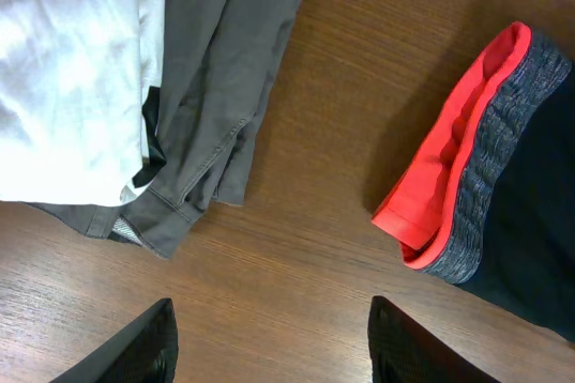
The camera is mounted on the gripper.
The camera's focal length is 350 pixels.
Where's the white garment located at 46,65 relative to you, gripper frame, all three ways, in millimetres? left: 134 millimetres; up: 50 millimetres; forward: 144 millimetres
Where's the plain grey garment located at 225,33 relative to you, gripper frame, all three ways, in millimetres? left: 35 millimetres; up: 66 millimetres; forward: 197 millimetres
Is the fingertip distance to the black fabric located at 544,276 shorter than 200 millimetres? no
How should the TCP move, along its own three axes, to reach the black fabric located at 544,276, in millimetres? right: 219 millimetres; down: 112 millimetres; forward: 151 millimetres
